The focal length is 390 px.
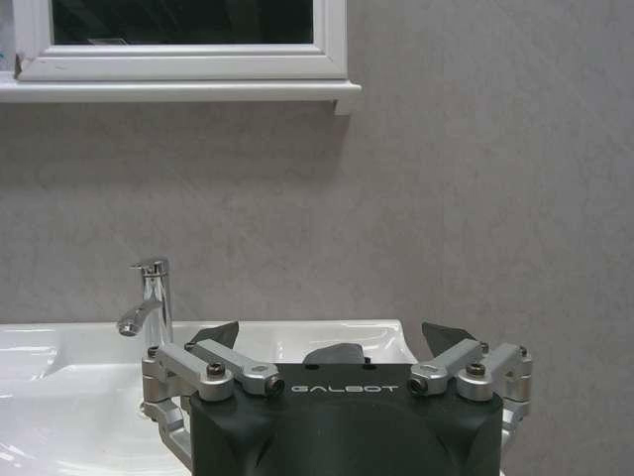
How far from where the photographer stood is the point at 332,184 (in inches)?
26.23

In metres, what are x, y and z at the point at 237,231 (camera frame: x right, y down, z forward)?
(-0.127, -0.017, 0.667)

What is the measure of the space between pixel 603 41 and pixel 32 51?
0.910 meters

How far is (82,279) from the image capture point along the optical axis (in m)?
0.668

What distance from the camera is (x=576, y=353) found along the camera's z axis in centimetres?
69.2

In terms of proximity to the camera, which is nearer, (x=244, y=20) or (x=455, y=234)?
(x=244, y=20)

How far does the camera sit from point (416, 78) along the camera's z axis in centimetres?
65.6

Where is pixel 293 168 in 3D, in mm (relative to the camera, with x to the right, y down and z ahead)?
(-29, -126, 662)

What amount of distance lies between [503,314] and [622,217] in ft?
0.892

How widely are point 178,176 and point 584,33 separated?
74.2 cm

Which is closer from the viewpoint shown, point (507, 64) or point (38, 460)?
point (38, 460)

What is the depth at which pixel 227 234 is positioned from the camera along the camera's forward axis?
0.667m

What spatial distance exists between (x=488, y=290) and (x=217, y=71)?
1.891 feet

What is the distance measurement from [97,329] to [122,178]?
0.263 m

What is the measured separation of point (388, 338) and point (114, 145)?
56.9cm

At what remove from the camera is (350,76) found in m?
0.654

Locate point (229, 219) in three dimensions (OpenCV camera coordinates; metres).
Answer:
(-0.141, -0.037, 0.665)

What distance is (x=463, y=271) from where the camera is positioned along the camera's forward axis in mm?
684

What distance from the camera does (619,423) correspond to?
69.9 cm

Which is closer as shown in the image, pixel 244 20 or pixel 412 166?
pixel 244 20

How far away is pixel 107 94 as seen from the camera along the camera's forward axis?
0.544m
